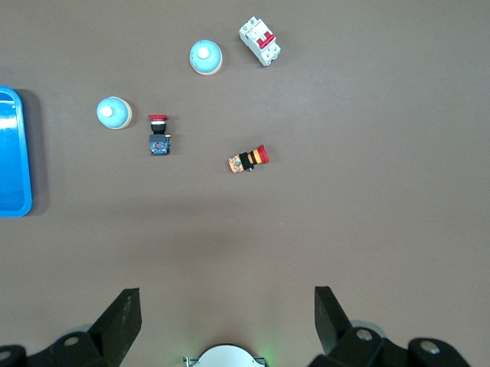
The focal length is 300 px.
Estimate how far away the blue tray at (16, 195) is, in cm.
60.5
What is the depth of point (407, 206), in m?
0.630
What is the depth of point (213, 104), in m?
0.602
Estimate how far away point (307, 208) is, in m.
0.633
